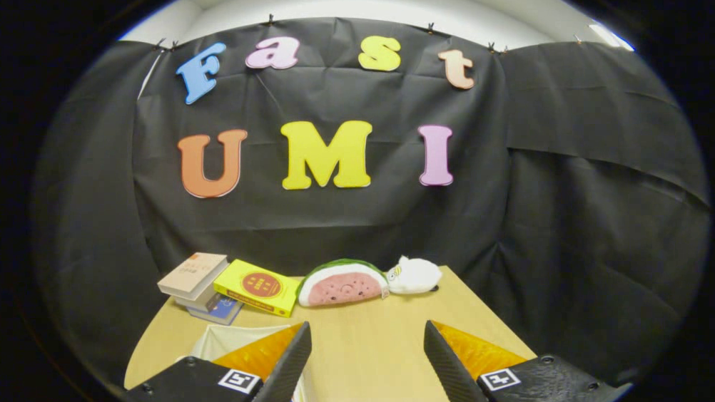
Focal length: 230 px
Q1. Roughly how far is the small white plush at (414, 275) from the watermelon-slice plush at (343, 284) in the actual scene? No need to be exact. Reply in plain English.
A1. As the crow flies, the small white plush at (414, 275) to the watermelon-slice plush at (343, 284) is 23 centimetres.

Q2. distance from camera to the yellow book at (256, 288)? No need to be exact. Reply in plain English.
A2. The distance between the camera and the yellow book at (256, 288) comes out to 62 centimetres.

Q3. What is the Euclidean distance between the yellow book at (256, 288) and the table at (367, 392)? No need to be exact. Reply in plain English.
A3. Going straight from the yellow book at (256, 288) to the table at (367, 392) covers 47 centimetres.

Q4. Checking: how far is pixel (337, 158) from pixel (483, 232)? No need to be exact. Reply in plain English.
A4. The distance of pixel (337, 158) from pixel (483, 232) is about 80 centimetres.

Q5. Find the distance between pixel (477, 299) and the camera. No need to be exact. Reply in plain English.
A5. The distance from the camera to pixel (477, 299) is 63 centimetres.

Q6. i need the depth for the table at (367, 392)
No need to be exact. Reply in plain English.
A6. By my estimate, the table at (367, 392) is 31 centimetres from the camera.

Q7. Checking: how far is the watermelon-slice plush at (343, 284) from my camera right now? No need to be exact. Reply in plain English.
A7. Along the camera's viewing axis, the watermelon-slice plush at (343, 284) is 66 centimetres out.

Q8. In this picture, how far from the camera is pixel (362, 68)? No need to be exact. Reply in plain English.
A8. Pixel (362, 68) sits 86 centimetres from the camera.

